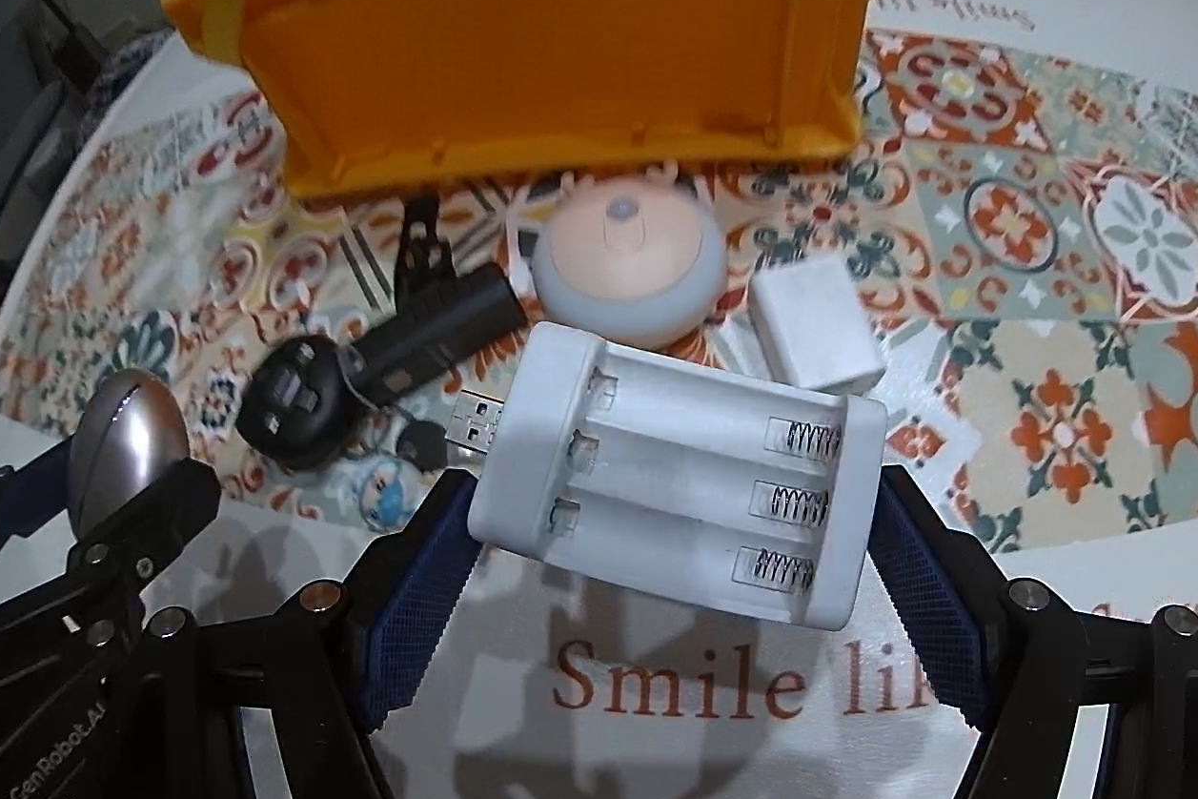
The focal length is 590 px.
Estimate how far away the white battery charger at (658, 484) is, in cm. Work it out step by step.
Actual size ≈ 4.4 cm
Edges: (634, 588), (688, 364)
Apparent size = √((688 - 634)² + (588 - 364)²) = 230 px
Depth = focal length · actual size / apparent size = 590 · 4.4 / 230 = 11.3 cm
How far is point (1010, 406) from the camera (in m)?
0.197
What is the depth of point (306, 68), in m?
0.199
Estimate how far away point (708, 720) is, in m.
0.154
